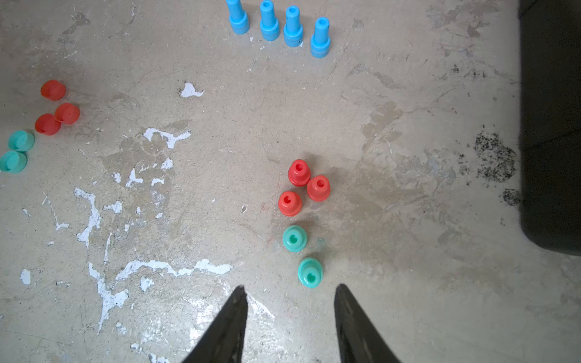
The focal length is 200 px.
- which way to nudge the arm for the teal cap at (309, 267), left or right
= right
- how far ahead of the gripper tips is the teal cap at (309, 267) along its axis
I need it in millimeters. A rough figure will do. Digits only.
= 73
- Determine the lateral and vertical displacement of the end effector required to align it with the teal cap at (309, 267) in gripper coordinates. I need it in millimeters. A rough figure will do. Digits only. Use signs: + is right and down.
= (18, 63)
